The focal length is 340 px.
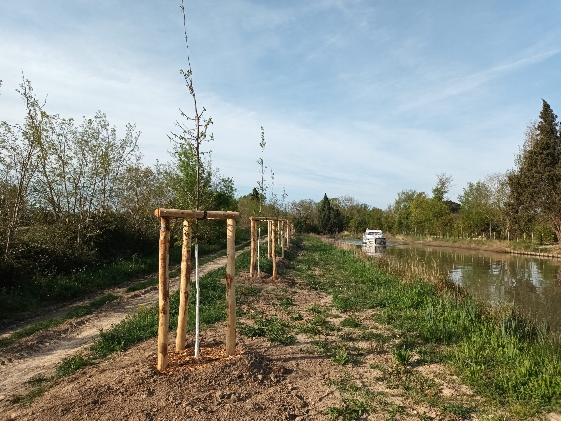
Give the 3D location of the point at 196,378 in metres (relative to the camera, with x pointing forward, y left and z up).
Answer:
(3.78, 0.92, -1.85)

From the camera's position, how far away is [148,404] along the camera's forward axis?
3.32 metres

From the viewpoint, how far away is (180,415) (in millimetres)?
3172

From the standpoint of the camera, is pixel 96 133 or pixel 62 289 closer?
pixel 62 289

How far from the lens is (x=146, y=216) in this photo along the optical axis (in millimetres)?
17266

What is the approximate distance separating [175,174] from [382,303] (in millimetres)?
16002

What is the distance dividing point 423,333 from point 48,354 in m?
6.04

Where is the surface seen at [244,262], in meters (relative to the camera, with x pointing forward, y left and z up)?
(14.02, 1.47, -2.14)

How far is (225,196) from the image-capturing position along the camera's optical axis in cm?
2953

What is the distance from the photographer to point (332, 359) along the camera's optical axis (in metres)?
4.68

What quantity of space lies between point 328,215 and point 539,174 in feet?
114

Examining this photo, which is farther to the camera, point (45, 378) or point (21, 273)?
point (21, 273)

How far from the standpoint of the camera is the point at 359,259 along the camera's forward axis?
58.4ft

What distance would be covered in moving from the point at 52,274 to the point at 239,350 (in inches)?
323

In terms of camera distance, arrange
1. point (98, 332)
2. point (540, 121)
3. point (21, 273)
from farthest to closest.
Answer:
point (540, 121)
point (21, 273)
point (98, 332)

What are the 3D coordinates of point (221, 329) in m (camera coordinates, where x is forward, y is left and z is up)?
(5.73, 0.99, -1.99)

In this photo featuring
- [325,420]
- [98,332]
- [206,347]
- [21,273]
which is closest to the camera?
[325,420]

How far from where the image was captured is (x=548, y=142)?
28781 mm

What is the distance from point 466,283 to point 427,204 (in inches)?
1515

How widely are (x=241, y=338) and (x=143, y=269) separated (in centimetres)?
943

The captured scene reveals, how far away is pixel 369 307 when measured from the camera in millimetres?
7848

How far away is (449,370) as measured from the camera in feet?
14.5
